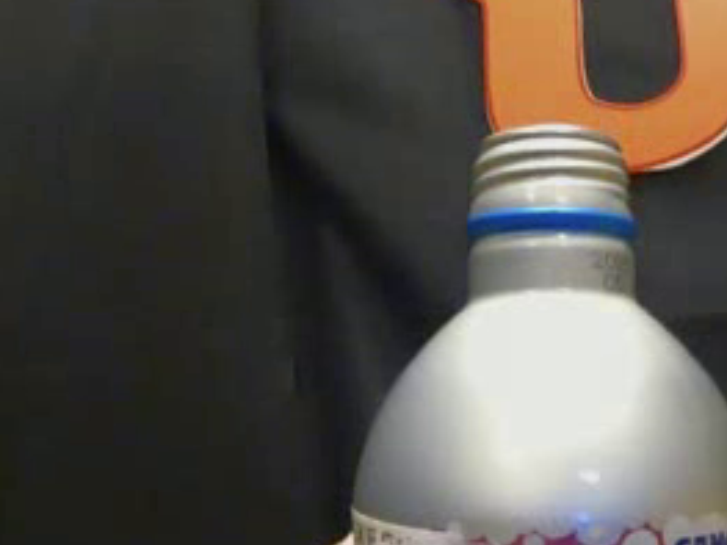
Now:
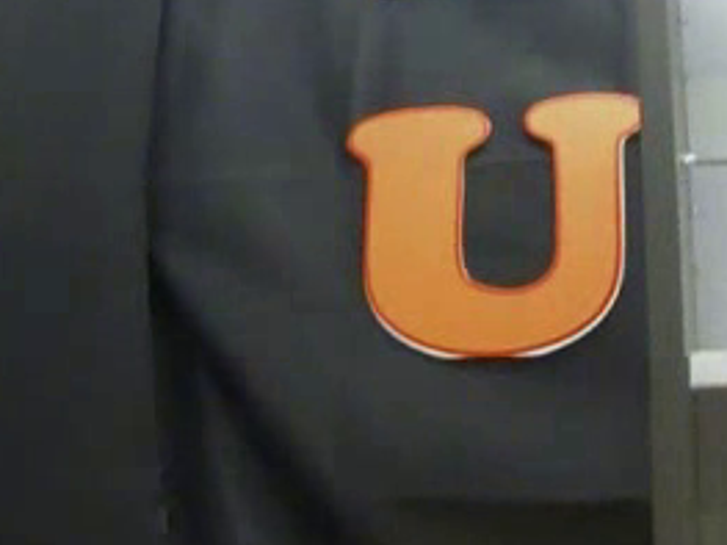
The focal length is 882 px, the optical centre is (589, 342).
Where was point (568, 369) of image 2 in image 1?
[705, 178]
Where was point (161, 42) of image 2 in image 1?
out of view
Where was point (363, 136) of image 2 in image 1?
out of view
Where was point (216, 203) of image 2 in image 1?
[331, 56]
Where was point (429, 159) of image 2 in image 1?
out of view
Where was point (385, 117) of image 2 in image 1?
out of view
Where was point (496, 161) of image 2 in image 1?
out of view
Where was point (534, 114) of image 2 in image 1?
out of view
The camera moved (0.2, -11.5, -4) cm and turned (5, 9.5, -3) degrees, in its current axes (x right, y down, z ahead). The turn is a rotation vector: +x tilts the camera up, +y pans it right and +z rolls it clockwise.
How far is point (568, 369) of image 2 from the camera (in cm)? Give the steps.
Same point in image 1: (705, 178)
Lens distortion: too large to triangulate
Depth ≈ 78.5 cm
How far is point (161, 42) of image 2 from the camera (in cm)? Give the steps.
Same point in image 1: out of view, so can't triangulate
Depth ≈ 88.1 cm
